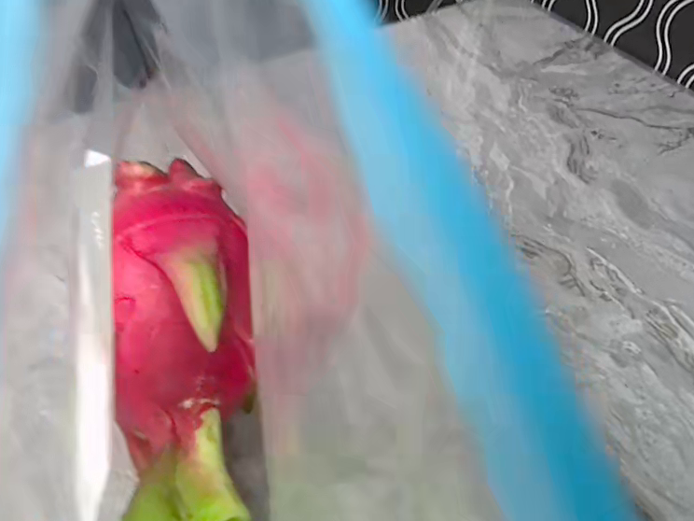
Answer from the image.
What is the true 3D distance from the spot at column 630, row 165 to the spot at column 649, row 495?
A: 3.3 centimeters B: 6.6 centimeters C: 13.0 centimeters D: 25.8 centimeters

D

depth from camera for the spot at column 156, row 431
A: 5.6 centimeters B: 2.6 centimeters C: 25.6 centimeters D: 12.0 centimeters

C

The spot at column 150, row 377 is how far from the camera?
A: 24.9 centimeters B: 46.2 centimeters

A

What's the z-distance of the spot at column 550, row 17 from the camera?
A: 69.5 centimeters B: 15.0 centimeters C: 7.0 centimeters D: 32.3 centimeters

A

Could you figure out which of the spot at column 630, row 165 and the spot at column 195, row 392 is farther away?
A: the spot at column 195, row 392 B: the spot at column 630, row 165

B

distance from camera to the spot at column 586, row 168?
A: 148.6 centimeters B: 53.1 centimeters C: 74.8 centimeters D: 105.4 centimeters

B

